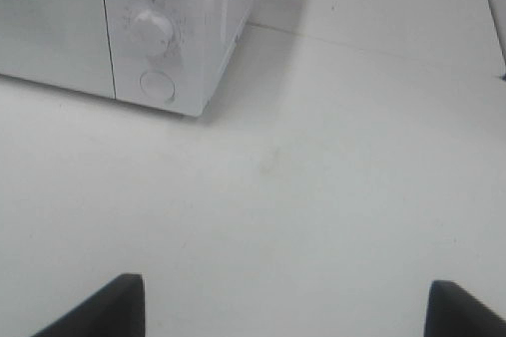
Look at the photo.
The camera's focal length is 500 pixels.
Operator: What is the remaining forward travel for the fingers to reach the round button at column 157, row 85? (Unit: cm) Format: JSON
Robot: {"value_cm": 41}
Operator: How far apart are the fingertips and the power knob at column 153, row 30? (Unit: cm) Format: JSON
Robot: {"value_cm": 38}
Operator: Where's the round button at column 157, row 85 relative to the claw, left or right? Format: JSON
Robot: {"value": "left"}
